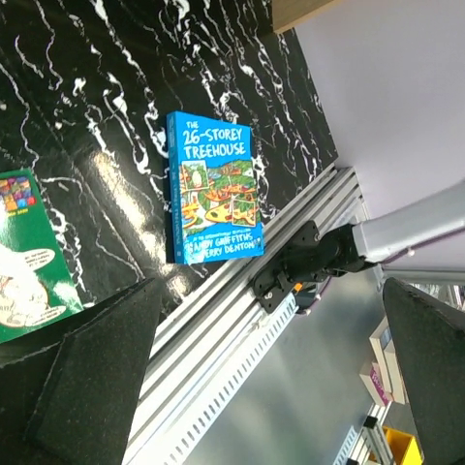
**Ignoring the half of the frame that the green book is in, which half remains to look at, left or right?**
right

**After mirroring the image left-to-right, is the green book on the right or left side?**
right

